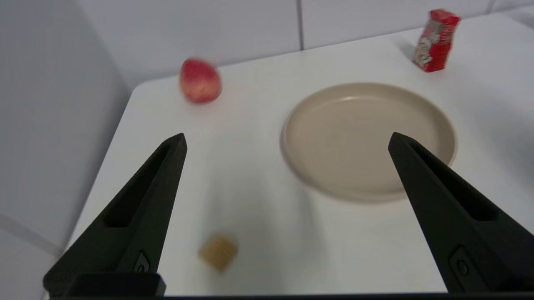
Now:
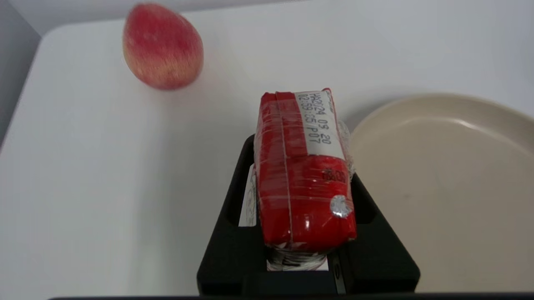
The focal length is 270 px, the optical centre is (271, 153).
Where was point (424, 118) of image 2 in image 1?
[349, 97]
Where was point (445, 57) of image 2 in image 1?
[371, 69]
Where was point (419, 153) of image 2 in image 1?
[345, 115]
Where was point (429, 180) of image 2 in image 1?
[350, 126]
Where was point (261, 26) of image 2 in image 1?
[257, 68]
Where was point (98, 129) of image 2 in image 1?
[163, 124]
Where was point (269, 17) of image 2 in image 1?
[262, 63]
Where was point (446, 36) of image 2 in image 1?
[373, 58]
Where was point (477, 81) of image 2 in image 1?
[390, 78]
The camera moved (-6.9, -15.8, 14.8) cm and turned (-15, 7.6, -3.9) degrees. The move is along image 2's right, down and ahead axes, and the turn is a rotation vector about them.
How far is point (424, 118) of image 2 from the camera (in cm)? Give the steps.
Match in image 1: (349, 97)
Lens distortion: small
Corrected for the turn = (349, 97) rotated by (15, -7.6, 3.9) degrees = (323, 25)
Disparity in x = 323 − 424 = -101 px
Pixels from centre = 323 − 271 = 52 px
Depth = (focal length × move right − pixels from centre × move ahead) / disparity = (270 × (-6.9) − 52 × 14.8) / (-101) = (-1863 − 769.6) / (-101) = -2632.6 / (-101) = 26.1 cm
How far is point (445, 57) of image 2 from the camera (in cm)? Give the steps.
Match in image 1: (371, 69)
Lens distortion: small
Corrected for the turn = (371, 69) rotated by (15, -7.6, 3.9) degrees = (350, -5)
Disparity in x = 350 − 445 = -95 px
Pixels from centre = 350 − 271 = 79 px
Depth = (focal length × move right − pixels from centre × move ahead) / disparity = (270 × (-6.9) − 79 × 14.8) / (-95) = (-1863 − 1169.2) / (-95) = -3032.2 / (-95) = 31.9 cm
